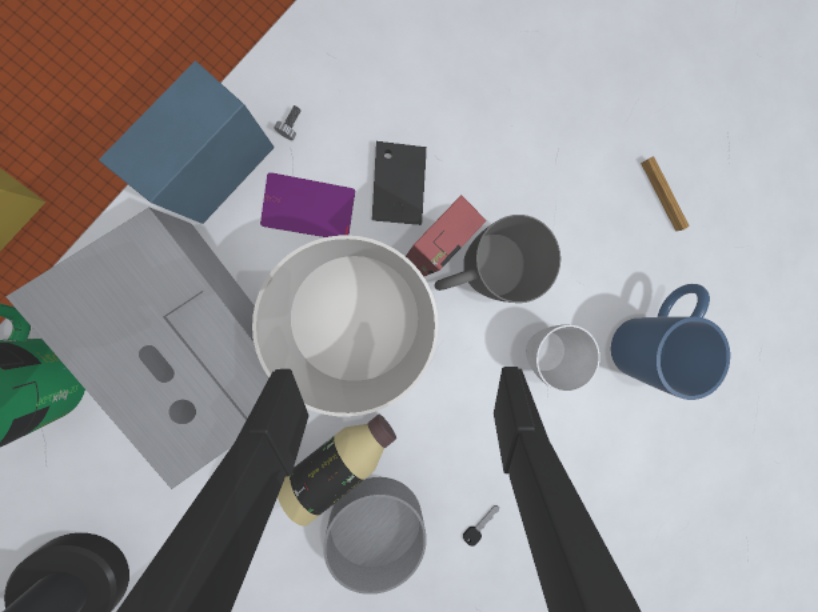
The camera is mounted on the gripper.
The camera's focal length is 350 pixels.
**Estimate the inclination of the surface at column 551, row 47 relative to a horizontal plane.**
~0°

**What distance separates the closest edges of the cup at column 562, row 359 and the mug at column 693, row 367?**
~4 centimeters

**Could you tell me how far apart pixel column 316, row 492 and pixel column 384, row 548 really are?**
~12 centimeters

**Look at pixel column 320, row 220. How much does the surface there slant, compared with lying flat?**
~0°

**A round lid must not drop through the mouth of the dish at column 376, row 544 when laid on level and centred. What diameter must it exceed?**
~9 centimeters

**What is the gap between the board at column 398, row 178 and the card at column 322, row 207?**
~2 centimeters

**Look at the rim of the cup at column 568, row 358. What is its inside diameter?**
~6 centimeters

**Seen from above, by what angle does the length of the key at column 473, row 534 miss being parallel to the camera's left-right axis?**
~46°

